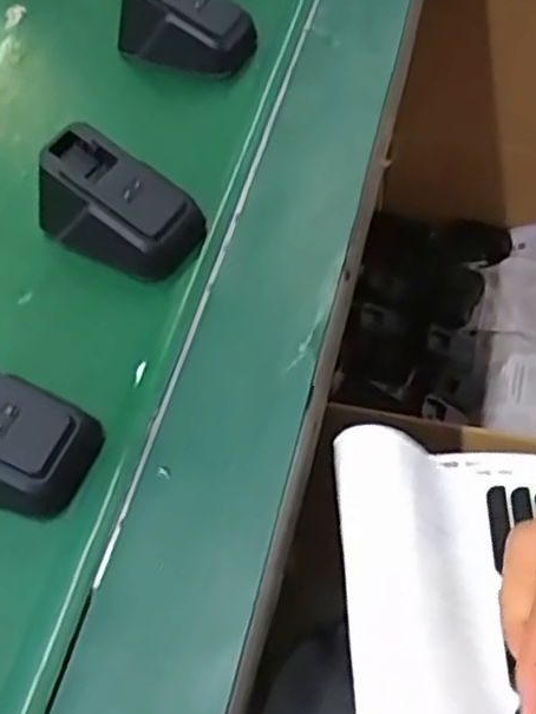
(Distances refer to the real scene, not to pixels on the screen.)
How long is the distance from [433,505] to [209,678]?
9.8 centimetres

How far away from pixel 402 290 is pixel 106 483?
2.039 feet

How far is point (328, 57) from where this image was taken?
1.318 ft

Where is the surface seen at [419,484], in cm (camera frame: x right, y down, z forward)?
(5.5, 4.6, 28.3)

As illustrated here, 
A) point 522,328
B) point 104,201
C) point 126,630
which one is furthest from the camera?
point 522,328

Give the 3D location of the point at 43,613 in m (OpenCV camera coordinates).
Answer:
(-0.075, 0.085, 0.265)

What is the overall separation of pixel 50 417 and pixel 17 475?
0.022 metres

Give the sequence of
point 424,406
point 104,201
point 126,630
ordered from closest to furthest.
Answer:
1. point 126,630
2. point 104,201
3. point 424,406

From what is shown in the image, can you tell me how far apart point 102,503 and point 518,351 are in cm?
62.1

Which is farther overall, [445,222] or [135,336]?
[445,222]

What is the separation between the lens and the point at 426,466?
28.8cm

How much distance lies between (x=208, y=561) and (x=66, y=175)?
0.169 metres

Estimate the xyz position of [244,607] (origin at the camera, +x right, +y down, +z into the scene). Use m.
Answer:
(-0.007, 0.079, 0.249)

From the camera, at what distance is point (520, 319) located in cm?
85.7

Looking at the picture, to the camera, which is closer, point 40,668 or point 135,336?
point 40,668

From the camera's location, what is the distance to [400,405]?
0.780m

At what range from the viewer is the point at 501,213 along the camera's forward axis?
2.964ft

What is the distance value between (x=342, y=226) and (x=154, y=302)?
8.8 cm

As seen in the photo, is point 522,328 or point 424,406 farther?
point 522,328

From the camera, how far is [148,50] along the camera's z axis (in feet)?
1.362

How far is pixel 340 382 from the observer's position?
31.91 inches

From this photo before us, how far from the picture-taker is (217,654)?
24.3 cm

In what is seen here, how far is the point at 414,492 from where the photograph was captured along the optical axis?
0.279m
